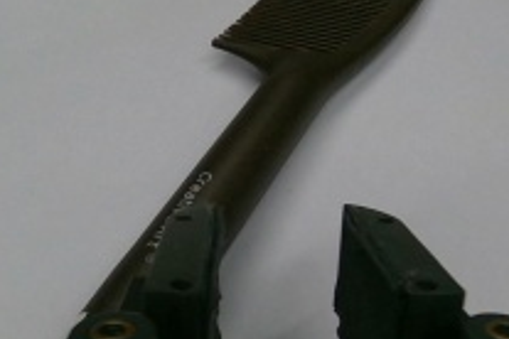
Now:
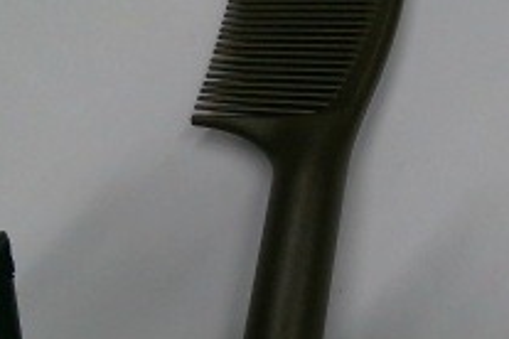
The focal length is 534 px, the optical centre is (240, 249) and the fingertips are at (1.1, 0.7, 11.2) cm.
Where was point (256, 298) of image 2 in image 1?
[213, 146]
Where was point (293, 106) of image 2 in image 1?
[299, 45]
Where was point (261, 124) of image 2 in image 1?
[267, 50]
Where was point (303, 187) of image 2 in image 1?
[285, 88]
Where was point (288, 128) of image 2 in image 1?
[287, 56]
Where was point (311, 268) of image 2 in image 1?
[268, 137]
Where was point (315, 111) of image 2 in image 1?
[315, 51]
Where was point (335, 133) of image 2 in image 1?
[324, 67]
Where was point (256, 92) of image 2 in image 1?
[273, 31]
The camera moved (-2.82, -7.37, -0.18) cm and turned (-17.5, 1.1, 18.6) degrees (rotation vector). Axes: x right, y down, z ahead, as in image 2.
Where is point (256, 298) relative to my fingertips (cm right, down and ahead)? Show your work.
In image 1: (213, 146)
Lens distortion: small
Without the rotation = (213, 146) rotated by (17.5, -1.1, -18.6) degrees = (136, -19)
Shift in y = -19 − 298 = -317 px
Pixels from centre = -19 − 249 = -268 px
Depth = (focal length × move down − pixels from centre × move ahead) ÷ shift = (534 × (-7.37) − (-268) × (-0.18)) ÷ (-317) = (-3935.58 − 48.24) ÷ (-317) = -3983.82 ÷ (-317) = 12.6 cm
Right of the camera = (x − centre x) × depth ÷ focal length = (256 − 240) × 12.6 ÷ 534 = 0.4 cm
Down from the camera = (y − centre y) × depth ÷ focal length = (298 − 249) × 12.6 ÷ 534 = 1.2 cm
From the fingertips = (right, down, depth) − fingertips = (0.4, 1.2, 12.6) − (1.1, 0.7, 11.2) = (-0.7, 0.5, 1.4) cm
Is that point where the fingertips would close? maybe
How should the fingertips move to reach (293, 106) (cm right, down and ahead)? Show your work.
In image 1: (299, 45)
Lens distortion: small
Without the rotation = (299, 45) rotated by (17.5, -1.1, -18.6) degrees = (188, -180)
Shift in y = -180 − 106 = -286 px
Pixels from centre = -180 − 249 = -429 px
Depth = (focal length × move down − pixels from centre × move ahead) ÷ shift = (534 × (-7.37) − (-429) × (-0.18)) ÷ (-286) = (-3935.58 − 77.22) ÷ (-286) = -4012.8 ÷ (-286) = 14.0 cm
Right of the camera = (x − centre x) × depth ÷ focal length = (293 − 240) × 14.0 ÷ 534 = 1.4 cm
Down from the camera = (y − centre y) × depth ÷ focal length = (106 − 249) × 14.0 ÷ 534 = -3.7 cm
From the fingertips = (right, down, depth) − fingertips = (1.4, -3.7, 14.0) − (1.1, 0.7, 11.2) = (0.3, -4.4, 2.8) cm
Is that point where the fingertips would close? no
